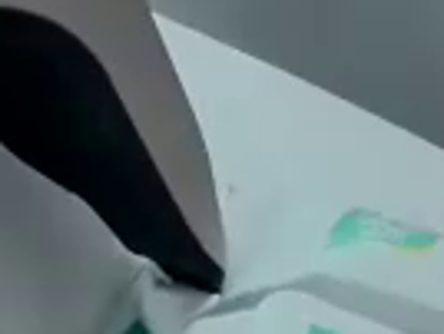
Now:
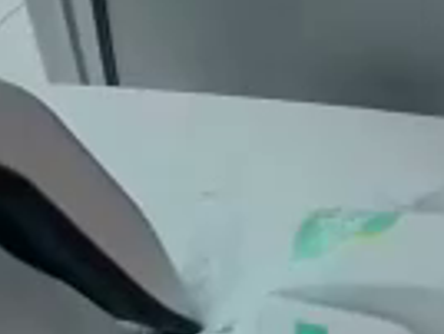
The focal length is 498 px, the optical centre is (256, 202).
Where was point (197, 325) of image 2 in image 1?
[223, 281]
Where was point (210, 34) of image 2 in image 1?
[240, 5]
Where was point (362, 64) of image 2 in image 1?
[372, 86]
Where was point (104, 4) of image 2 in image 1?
out of view
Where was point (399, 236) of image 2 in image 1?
[436, 259]
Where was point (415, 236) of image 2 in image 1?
out of view
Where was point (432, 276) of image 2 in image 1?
out of view
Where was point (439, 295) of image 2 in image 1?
out of view
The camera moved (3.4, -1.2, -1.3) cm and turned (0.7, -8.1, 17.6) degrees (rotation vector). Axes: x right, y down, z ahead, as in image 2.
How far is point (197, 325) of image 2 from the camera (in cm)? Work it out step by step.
Match in image 1: (223, 281)
Lens distortion: small
Corrected for the turn = (223, 281) rotated by (-0.7, 8.1, -17.6) degrees = (319, 283)
Disparity in x = 319 - 197 = 122 px
Pixels from centre = 319 - 256 = 63 px
Depth = (focal length · move right - pixels from centre · move ahead) / disparity = (498 · 3.4 - 63 · (-1.3)) / 122 = (1693.2 - (-81.9)) / 122 = 1775.1 / 122 = 14.5 cm
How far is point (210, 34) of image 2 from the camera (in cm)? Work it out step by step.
Match in image 1: (240, 5)
Lens distortion: too large to triangulate
Depth by eye ≈ 41.8 cm
